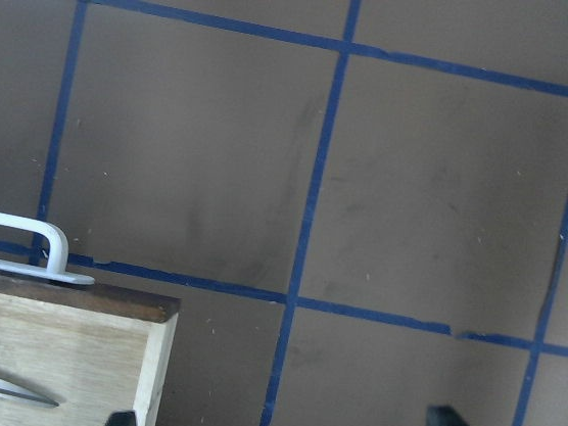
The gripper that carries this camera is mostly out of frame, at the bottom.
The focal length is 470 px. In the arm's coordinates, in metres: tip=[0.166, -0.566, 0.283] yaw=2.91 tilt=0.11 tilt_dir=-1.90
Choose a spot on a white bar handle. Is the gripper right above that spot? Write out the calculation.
White bar handle: at (58, 255)
Going straight down, the gripper lands at: (256, 309)
Error right in the image ~ -0.125 m
Error up in the image ~ 0.055 m
Image right, in the arm's axes = (cos(yaw), sin(yaw)) = (cos(2.91), sin(2.91)) = (-0.973, 0.230)
Image up, in the arm's axes = (-sin(yaw), cos(yaw)) = (-0.230, -0.973)
Move = error right * image right + error up * image up = -0.125 * (-0.973, 0.230) + 0.055 * (-0.230, -0.973) = (0.109, -0.082) m
Goal = tip + move = (0.166, -0.566) + (0.109, -0.082) = (0.275, -0.648) m
Length of the move = sqrt(0.109**2 + (-0.082)**2) = 0.136 m
Lined up (within 0.02 m)? 0.136 >= 0.02, so no
